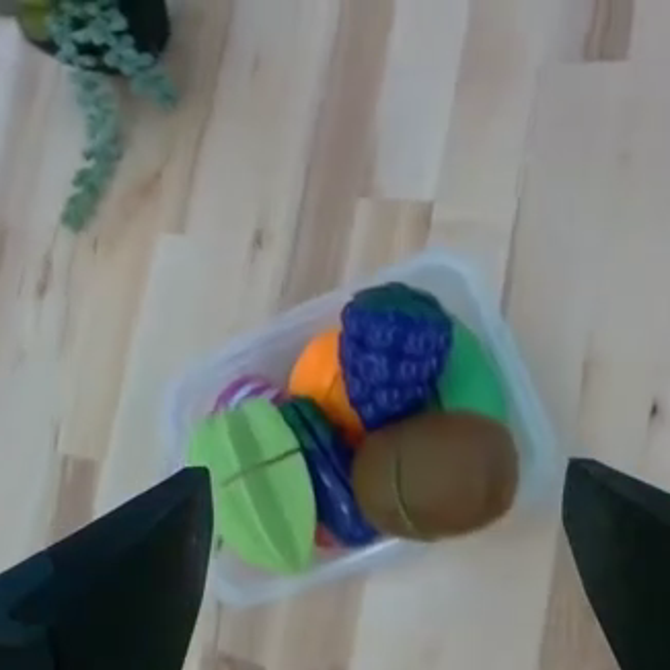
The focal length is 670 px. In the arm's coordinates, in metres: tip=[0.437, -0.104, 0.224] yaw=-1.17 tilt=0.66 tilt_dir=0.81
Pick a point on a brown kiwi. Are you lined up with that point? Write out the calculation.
Brown kiwi: at (436, 461)
Spot straight below the gripper: (472, 522)
Error right in the image ≈ -0.011 m
Error up in the image ≈ 0.022 m
Image right, in the arm's axes = (cos(yaw), sin(yaw)) = (cos(-1.17), sin(-1.17)) = (0.390, -0.921)
Image up, in the arm's axes = (-sin(yaw), cos(yaw)) = (0.921, 0.390)
Move = error right × image right + error up × image up = -0.011 × (0.390, -0.921) + 0.022 × (0.921, 0.390) = (0.016, 0.019) m
Target = tip + move = (0.437, -0.104) + (0.016, 0.019) = (0.453, -0.085) m
Length of the move = √(0.016² + 0.019²) = 0.025 m
Lined up (within 0.02 m)? 0.025 ≥ 0.02, so no
